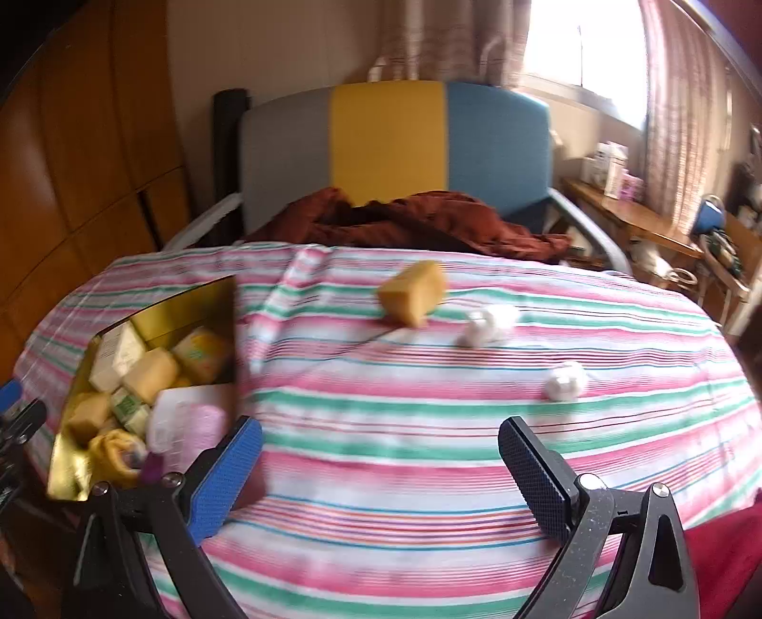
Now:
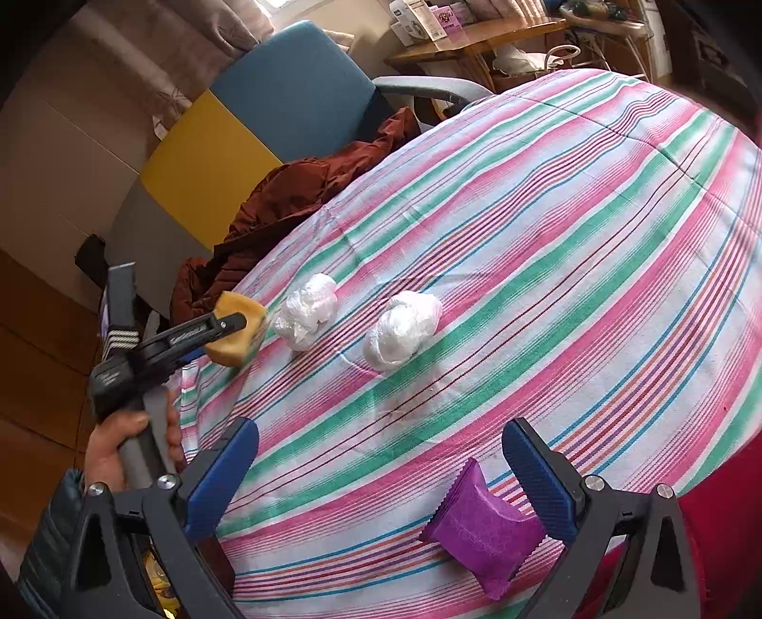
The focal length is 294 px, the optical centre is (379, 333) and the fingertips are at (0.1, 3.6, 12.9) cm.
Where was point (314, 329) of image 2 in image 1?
[493, 339]
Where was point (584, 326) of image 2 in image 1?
[641, 441]
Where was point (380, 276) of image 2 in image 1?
[544, 341]
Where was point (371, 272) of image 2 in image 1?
[538, 333]
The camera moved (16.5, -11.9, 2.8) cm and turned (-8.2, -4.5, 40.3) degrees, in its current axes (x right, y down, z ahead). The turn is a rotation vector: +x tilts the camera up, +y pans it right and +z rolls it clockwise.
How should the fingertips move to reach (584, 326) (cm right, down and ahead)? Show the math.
Same point in image 1: (641, 441)
Lens distortion: too large to triangulate
Estimated depth ≈ 14.8 cm
Right of the camera ≈ 12.6 cm
Down from the camera ≈ -0.4 cm
Offset = (right, down, depth) - fingertips = (12.6, -0.4, 14.8) - (0.1, 3.6, 12.9) = (12.5, -4.0, 1.9) cm
Would the fingertips close on that exact spot? no
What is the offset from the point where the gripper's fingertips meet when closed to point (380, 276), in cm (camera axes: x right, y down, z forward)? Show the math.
Same point in image 1: (544, 341)
Lens distortion: too large to triangulate
Estimated depth ≈ 26.0 cm
Right of the camera = (x - centre x) × depth / focal length = (380 - 379) × 26.0 / 294 = 0.1 cm
Down from the camera = (y - centre y) × depth / focal length = (276 - 333) × 26.0 / 294 = -5.0 cm
Offset = (right, down, depth) - fingertips = (0.1, -5.0, 26.0) - (0.1, 3.6, 12.9) = (0.0, -8.6, 13.1) cm
Would the fingertips close on that exact spot? no
